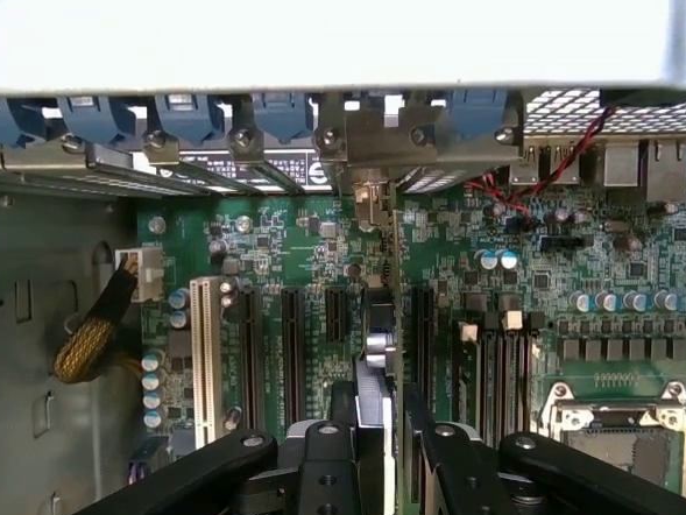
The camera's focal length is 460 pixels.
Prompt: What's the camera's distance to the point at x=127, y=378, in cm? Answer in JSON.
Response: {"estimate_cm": 21.7}

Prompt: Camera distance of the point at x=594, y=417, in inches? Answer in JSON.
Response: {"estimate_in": 8.6}

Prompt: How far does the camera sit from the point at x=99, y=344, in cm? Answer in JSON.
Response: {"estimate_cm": 15.6}

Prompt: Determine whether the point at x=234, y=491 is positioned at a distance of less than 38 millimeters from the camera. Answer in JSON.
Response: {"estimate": false}

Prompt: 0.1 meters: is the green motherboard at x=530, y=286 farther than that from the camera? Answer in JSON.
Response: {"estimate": true}

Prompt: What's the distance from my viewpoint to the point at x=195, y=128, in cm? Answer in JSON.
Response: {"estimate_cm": 9.7}

